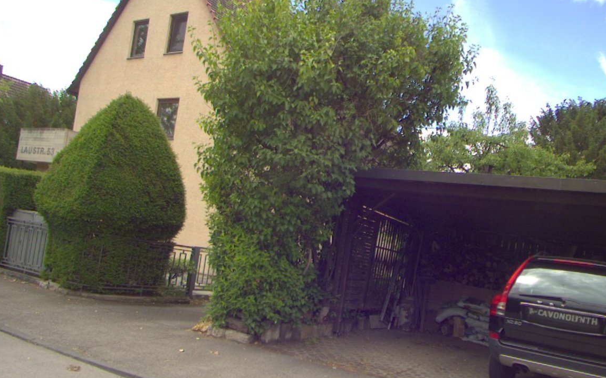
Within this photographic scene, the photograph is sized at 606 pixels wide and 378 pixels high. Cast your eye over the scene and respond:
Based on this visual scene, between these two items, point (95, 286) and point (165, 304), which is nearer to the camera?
point (95, 286)

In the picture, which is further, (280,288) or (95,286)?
(95,286)

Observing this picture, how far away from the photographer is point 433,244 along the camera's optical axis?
463 inches

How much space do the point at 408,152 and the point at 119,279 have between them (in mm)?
5946

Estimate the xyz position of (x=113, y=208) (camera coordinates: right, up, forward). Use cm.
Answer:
(-340, -36, 968)

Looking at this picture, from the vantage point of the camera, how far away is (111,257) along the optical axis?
10.1 metres

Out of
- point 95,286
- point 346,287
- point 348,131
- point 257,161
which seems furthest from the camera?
point 95,286

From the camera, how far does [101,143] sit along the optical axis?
984cm

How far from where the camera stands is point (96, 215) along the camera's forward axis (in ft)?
31.4

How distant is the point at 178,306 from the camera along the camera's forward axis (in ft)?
35.3

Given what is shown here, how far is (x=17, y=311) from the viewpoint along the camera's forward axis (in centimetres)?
813

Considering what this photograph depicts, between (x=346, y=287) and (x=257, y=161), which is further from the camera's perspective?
(x=346, y=287)

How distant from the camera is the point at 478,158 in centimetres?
1134

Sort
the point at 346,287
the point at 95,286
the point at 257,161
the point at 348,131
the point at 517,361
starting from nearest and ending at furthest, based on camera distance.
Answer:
the point at 517,361 → the point at 348,131 → the point at 257,161 → the point at 346,287 → the point at 95,286

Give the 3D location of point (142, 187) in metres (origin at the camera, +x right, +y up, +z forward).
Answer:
(-3.00, 0.01, 10.09)

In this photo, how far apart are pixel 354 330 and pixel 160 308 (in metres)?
3.80

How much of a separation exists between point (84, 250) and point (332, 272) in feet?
15.2

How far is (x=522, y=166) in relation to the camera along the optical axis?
11.7 meters

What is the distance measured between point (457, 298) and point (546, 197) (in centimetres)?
493

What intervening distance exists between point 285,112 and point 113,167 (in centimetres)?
430

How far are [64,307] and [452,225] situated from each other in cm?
746

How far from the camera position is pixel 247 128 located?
7.28 metres

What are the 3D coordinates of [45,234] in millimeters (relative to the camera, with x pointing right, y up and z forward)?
(-5051, -878, 10646)
